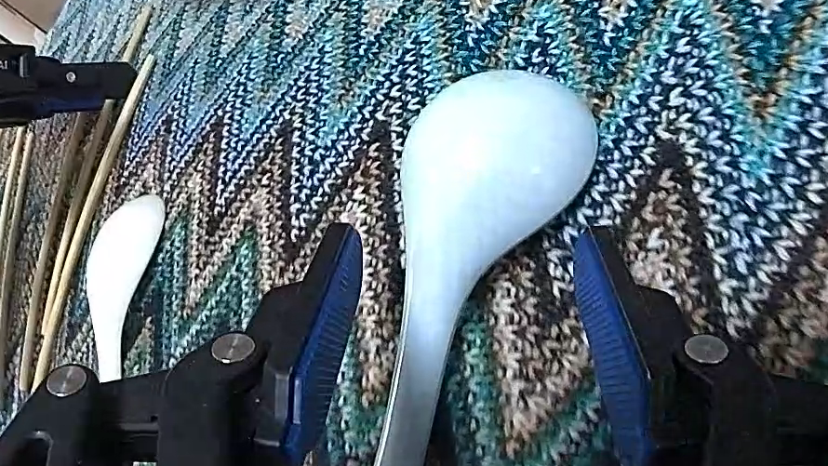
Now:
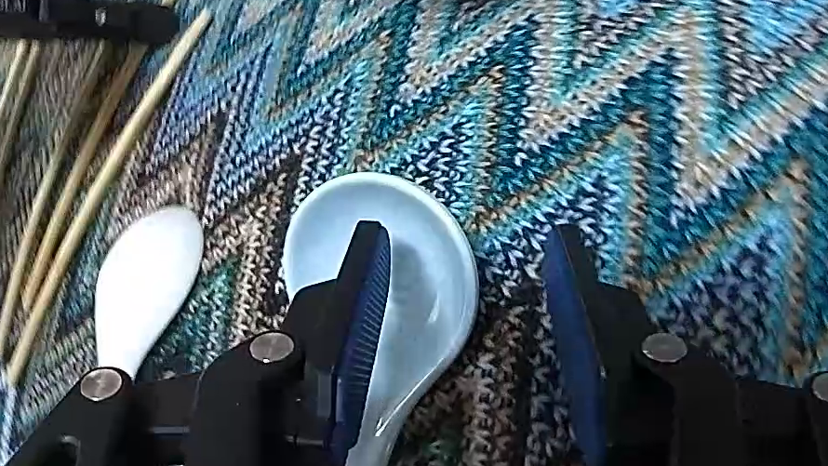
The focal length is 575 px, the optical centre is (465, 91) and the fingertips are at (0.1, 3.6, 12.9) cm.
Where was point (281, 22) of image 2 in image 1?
[202, 41]
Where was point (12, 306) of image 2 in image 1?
[30, 344]
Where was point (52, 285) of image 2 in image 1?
[58, 302]
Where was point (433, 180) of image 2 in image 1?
[308, 91]
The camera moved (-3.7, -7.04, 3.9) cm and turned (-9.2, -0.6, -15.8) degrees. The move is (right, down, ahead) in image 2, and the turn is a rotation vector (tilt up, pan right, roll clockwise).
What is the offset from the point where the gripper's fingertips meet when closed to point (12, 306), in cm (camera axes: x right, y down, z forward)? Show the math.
Match in image 1: (30, 344)
Lens distortion: too large to triangulate
Depth by eye ≈ 18.7 cm
Right of the camera ≈ -20.7 cm
Down from the camera ≈ 9.8 cm
From the fingertips = (right, down, depth) - fingertips = (-20.7, 9.8, 18.7) - (0.1, 3.6, 12.9) = (-20.8, 6.2, 5.8) cm
Between the fingers? no
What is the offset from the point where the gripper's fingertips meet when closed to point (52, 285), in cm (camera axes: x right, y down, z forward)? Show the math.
Match in image 1: (58, 302)
Lens distortion: too large to triangulate
Depth by eye ≈ 18.2 cm
Right of the camera ≈ -17.1 cm
Down from the camera ≈ 8.0 cm
From the fingertips = (right, down, depth) - fingertips = (-17.1, 8.0, 18.2) - (0.1, 3.6, 12.9) = (-17.2, 4.4, 5.3) cm
Between the fingers? no
